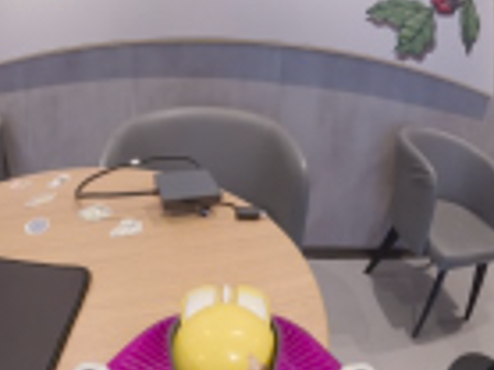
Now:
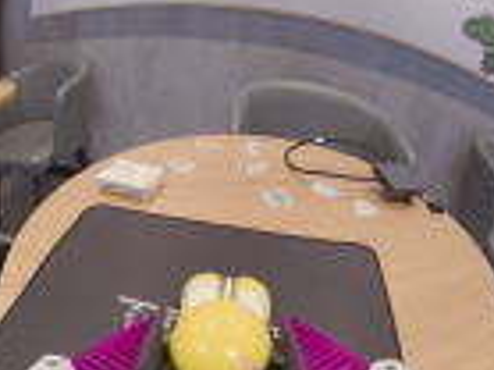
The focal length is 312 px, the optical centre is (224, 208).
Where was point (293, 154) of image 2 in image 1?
[94, 181]
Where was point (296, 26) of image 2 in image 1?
[184, 52]
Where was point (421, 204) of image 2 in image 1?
[226, 213]
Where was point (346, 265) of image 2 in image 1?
[44, 288]
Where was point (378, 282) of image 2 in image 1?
[66, 308]
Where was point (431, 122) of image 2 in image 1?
[346, 125]
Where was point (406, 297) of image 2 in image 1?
[105, 327]
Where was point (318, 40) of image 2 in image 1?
[207, 62]
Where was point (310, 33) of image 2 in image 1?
[199, 56]
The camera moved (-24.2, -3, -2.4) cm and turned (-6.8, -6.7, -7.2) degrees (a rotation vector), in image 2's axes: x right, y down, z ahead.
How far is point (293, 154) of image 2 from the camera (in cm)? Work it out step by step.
In image 1: (94, 181)
Lens distortion: too large to triangulate
Estimated depth ≈ 47.4 cm
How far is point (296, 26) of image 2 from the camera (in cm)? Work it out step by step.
In image 1: (184, 52)
Lens distortion: too large to triangulate
Estimated depth ≈ 110.2 cm
